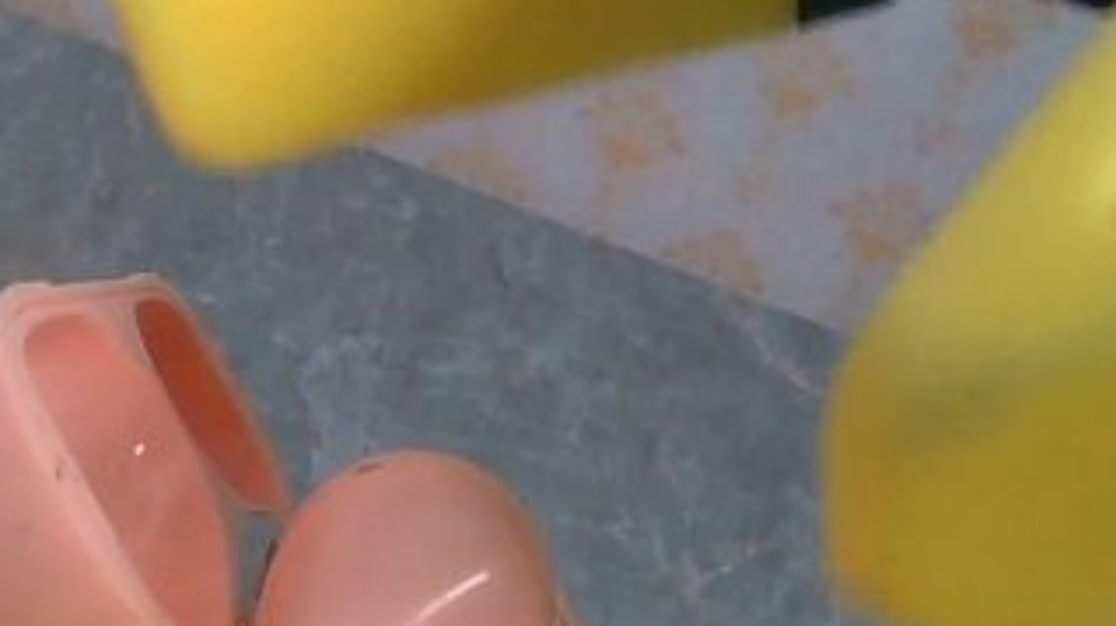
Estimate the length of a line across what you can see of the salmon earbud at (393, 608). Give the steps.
Actual size ≈ 1.5 cm
Endpoints: (257, 608), (554, 608)
Size in pixels = 554 - 257 = 297 px
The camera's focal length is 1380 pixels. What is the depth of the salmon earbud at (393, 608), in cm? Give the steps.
Distance = focal length × actual size / size in pixels = 1380 × 1.5 / 297 = 7.0 cm
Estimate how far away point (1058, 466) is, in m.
0.043
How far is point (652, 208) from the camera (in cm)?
75.2
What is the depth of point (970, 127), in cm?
66.9
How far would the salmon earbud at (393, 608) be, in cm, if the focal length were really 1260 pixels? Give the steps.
Distance = focal length × actual size / size in pixels = 1260 × 1.5 / 297 = 6.4 cm
